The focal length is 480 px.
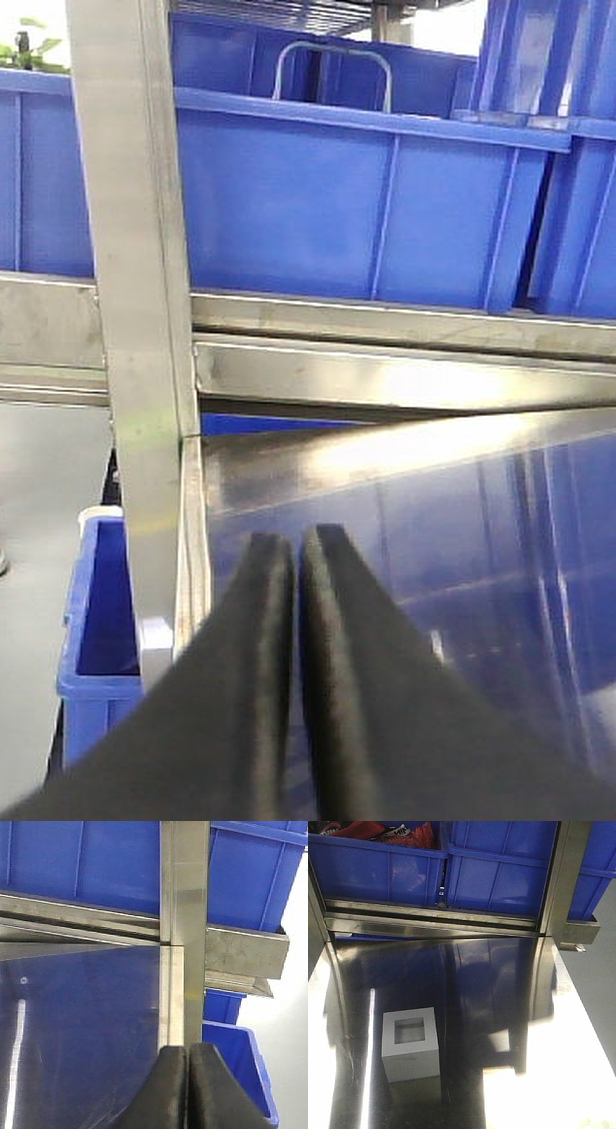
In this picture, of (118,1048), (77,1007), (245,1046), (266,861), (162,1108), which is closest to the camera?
(162,1108)

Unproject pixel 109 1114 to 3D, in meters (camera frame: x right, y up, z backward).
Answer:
(-0.032, -0.101, -0.355)

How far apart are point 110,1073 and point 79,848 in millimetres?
419

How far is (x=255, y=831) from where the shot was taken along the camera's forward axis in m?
0.662

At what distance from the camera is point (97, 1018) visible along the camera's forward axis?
47.9cm

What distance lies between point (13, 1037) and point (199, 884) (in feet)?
1.017

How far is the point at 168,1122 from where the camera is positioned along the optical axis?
82 millimetres

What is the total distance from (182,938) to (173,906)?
46 millimetres

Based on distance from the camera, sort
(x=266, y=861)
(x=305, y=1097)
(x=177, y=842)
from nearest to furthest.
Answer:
1. (x=177, y=842)
2. (x=266, y=861)
3. (x=305, y=1097)

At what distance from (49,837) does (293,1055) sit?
4.334 ft

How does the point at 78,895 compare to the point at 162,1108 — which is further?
the point at 78,895

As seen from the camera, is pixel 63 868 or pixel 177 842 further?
pixel 63 868

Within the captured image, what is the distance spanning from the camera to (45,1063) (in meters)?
0.411

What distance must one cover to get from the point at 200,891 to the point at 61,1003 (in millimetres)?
240

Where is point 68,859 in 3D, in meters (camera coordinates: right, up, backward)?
(-0.127, 0.172, -0.719)

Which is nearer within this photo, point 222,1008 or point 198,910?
point 198,910

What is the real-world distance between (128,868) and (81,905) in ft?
0.301

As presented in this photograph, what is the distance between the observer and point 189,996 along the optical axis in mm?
694

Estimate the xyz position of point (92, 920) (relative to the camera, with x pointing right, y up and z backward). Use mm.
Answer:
(-90, 79, -700)

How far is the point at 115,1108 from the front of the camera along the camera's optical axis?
14.19 inches

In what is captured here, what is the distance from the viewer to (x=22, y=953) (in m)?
0.631

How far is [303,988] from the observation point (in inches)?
86.75

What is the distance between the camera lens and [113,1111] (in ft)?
1.176
